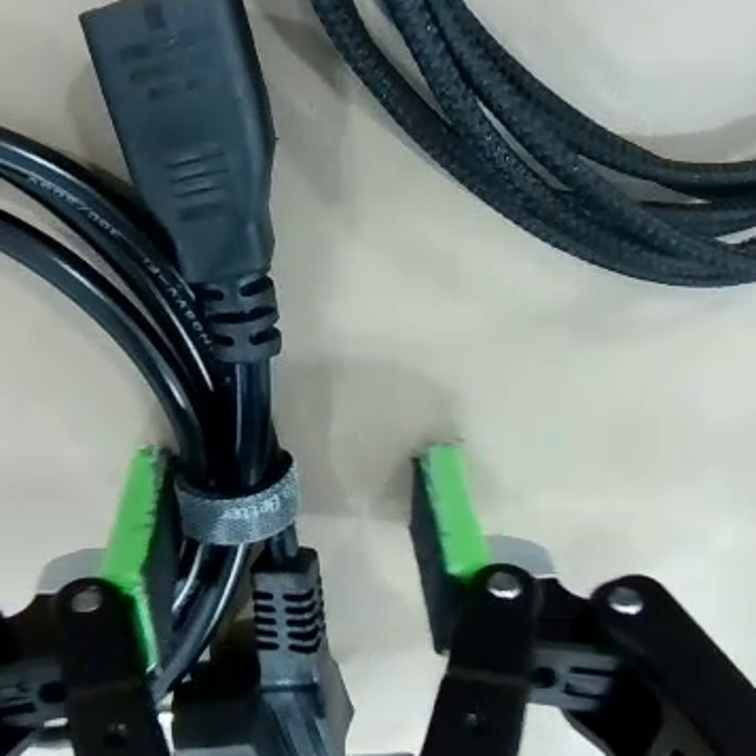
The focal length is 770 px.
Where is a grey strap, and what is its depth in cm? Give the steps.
Location: (217, 519)
Opposite edges: (180, 517), (296, 494)
Span in the image = √((296 − 180)² + (517 − 494)²) = 118 px
Real span ≈ 2.2 cm
Distance = focal length × real span ÷ span in the image = 770 × 2.2 ÷ 118 = 14.4 cm
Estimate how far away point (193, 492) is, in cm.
13.4
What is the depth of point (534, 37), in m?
0.120
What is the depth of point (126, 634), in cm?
9.4
